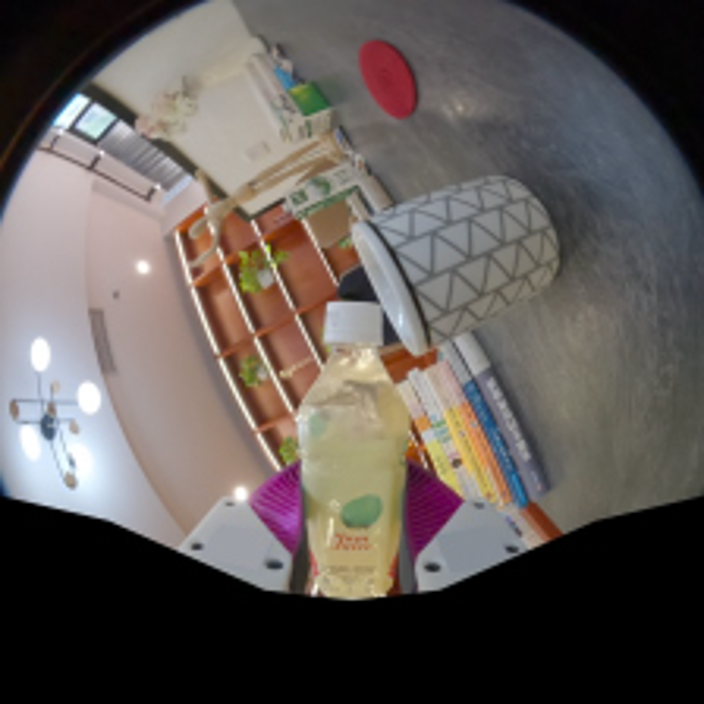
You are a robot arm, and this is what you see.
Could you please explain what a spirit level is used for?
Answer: A spirit level is used to check whether a surface is perfectly horizontal or vertical.
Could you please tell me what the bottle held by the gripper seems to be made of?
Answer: It seems to be made of clear plastic.
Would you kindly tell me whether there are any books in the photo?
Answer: Yes, there is a row of books in the photo.
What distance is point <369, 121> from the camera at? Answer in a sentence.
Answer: Along the camera's viewing axis, point <369, 121> is 8.8 in out.
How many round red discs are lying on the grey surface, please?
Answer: Just one.
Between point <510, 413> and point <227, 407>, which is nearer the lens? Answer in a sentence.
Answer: Between point <510, 413> and point <227, 407>, the nearer to the camera turns out to be point <510, 413>.
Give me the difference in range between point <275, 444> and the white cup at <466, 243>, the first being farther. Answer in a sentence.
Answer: In this image, point <275, 444> is behind the white cup at <466, 243> by roughly 95.9 in.
